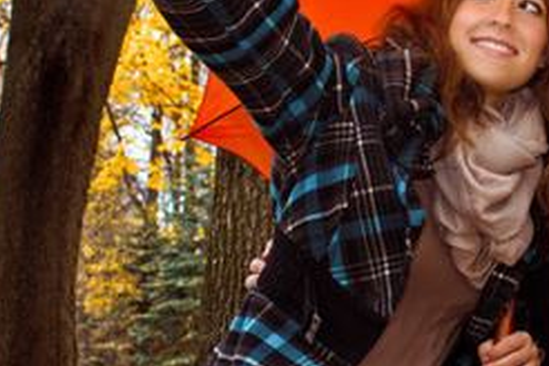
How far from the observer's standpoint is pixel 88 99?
657 cm

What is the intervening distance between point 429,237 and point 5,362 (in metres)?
4.66

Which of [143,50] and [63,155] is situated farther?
[143,50]

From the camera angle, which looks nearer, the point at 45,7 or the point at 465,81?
the point at 465,81

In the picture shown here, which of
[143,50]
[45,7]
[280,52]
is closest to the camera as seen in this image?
[280,52]

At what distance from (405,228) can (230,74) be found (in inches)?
21.4

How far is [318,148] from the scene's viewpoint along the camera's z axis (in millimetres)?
2521

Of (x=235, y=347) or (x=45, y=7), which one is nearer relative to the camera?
(x=235, y=347)

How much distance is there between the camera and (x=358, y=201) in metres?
2.49

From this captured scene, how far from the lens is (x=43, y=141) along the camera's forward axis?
257 inches

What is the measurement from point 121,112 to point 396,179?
1920 centimetres

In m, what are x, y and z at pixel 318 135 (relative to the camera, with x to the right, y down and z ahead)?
(0.10, -0.11, 2.53)

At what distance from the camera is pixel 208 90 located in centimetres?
347

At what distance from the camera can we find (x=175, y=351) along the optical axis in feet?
67.3

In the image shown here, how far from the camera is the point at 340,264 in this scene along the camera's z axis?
248 cm

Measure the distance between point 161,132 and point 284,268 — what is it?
1650 cm

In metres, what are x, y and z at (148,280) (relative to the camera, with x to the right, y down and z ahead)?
(-2.53, 1.98, 22.48)

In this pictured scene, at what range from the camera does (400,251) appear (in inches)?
98.5

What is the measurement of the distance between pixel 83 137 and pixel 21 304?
105 cm

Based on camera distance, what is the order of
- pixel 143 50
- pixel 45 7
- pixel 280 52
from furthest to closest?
1. pixel 143 50
2. pixel 45 7
3. pixel 280 52

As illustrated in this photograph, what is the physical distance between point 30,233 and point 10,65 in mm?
1007

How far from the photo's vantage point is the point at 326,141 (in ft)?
8.27

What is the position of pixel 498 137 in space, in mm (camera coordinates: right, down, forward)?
(556, -113, 2598)
